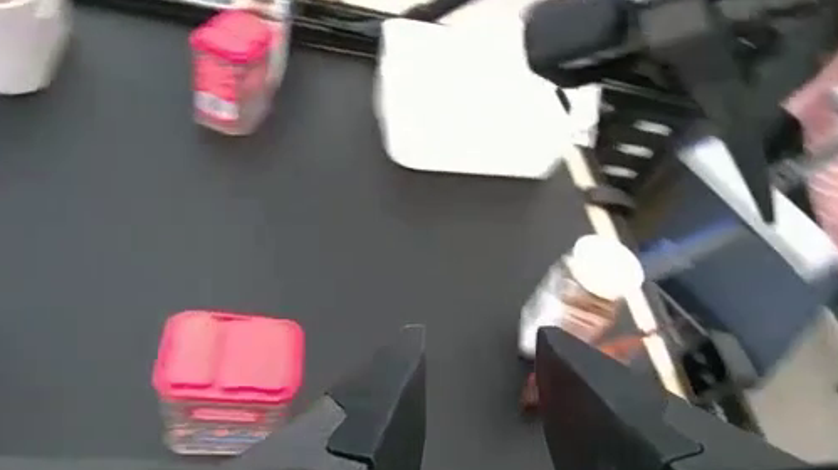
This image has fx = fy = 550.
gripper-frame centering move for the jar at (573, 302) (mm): 85 right, then 95 down
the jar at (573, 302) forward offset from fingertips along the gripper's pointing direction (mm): 242
